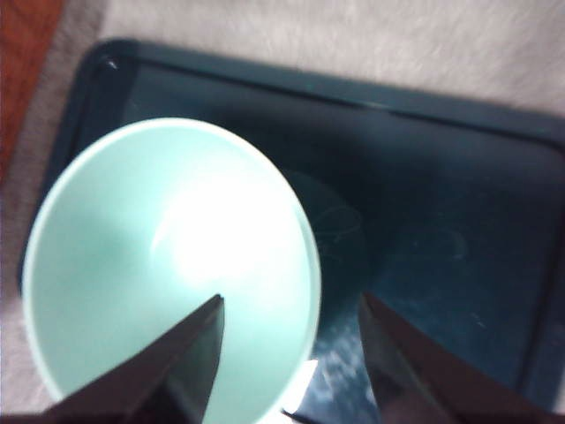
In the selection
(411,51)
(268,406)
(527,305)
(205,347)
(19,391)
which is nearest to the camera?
(205,347)

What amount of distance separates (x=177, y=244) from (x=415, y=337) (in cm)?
13.7

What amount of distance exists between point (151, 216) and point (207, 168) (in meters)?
0.042

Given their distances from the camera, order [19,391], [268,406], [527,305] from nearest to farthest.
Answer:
[268,406] < [527,305] < [19,391]

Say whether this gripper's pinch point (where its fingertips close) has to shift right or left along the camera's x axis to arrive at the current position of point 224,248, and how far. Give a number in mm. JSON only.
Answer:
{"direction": "left", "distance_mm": 33}

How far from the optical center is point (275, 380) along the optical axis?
5.39 inches

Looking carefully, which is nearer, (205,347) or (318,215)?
(205,347)

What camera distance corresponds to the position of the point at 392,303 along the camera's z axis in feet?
0.557

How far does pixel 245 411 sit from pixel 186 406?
0.052m

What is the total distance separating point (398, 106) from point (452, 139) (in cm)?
2.7

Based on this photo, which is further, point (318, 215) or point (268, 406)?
point (318, 215)

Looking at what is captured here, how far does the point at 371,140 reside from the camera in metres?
0.178

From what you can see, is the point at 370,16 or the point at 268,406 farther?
the point at 370,16

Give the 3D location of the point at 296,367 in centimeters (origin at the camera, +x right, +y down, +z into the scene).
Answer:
(0.2, 4.8, 12.3)

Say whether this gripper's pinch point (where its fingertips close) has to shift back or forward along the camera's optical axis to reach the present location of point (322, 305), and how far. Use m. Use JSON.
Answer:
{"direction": "forward", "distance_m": 0.056}

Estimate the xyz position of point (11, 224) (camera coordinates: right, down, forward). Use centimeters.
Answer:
(-16.9, 0.8, 24.2)

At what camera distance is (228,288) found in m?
0.192

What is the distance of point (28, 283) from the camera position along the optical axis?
6.24 inches

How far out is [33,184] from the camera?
240mm

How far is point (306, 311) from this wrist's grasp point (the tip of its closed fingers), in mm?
11

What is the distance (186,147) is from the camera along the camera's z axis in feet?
0.535

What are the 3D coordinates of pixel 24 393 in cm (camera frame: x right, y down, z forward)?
(-15.3, 10.6, 22.9)

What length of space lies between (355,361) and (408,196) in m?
0.075

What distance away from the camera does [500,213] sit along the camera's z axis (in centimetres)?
16.0

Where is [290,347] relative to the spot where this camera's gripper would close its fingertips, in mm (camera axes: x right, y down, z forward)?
(-1, 20, 21)

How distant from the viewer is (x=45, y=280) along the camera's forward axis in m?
0.163

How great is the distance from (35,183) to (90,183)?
100 millimetres
